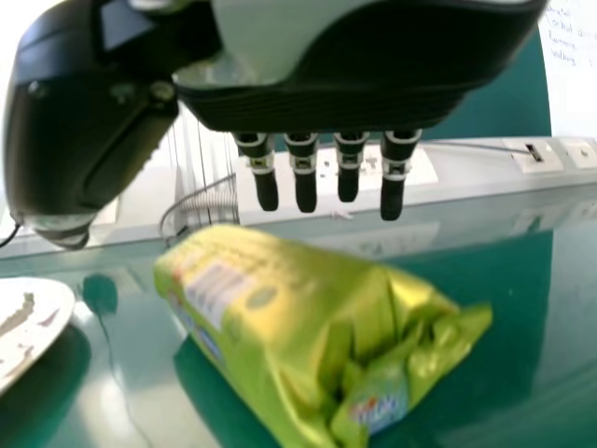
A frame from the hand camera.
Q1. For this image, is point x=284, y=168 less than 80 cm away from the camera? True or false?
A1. true

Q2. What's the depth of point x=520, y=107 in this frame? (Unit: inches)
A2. Point x=520, y=107 sits about 24.1 in away.

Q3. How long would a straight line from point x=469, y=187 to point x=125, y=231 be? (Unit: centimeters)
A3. It's about 50.8 cm.

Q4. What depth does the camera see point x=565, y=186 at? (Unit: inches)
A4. I'd estimate 21.4 in.

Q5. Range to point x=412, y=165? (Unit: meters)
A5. About 0.521 m.

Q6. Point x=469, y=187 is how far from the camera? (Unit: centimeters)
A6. That's 51.5 cm.

